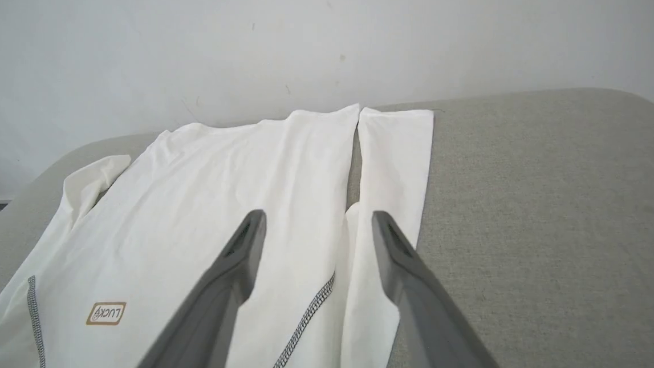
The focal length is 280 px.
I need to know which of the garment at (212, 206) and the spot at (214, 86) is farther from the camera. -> the spot at (214, 86)
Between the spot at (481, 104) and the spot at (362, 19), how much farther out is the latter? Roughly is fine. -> approximately 0.07 m
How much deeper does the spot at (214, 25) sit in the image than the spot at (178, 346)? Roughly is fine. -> approximately 0.46 m
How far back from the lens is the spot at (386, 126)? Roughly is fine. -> approximately 0.39 m
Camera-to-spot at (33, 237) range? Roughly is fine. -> approximately 0.37 m
